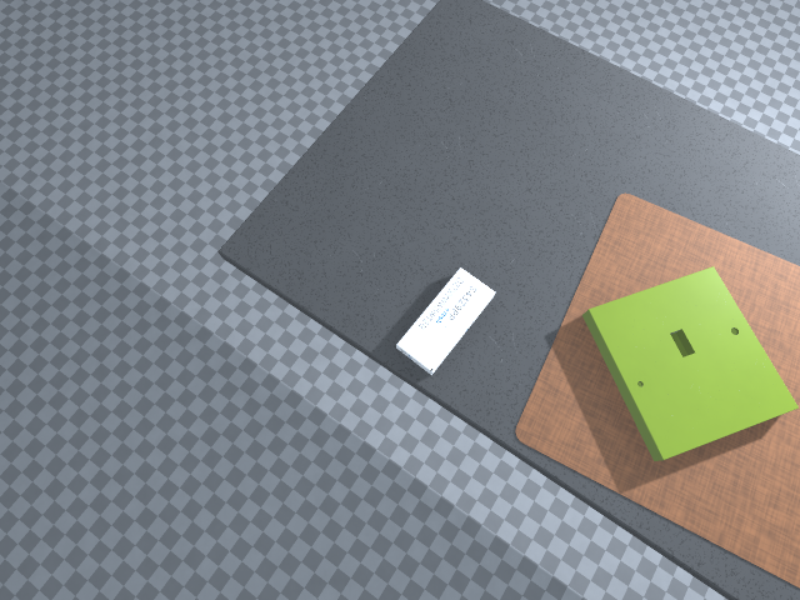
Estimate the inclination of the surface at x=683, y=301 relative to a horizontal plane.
Approx. 0°.

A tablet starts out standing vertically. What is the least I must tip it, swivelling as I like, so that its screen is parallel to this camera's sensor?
Approx. 70°.

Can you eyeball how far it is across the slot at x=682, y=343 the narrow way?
Approx. 1.7 centimeters.

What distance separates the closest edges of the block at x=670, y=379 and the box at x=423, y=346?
Approx. 11.7 centimeters.

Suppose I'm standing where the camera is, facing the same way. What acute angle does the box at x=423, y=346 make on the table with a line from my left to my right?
Approx. 51°.

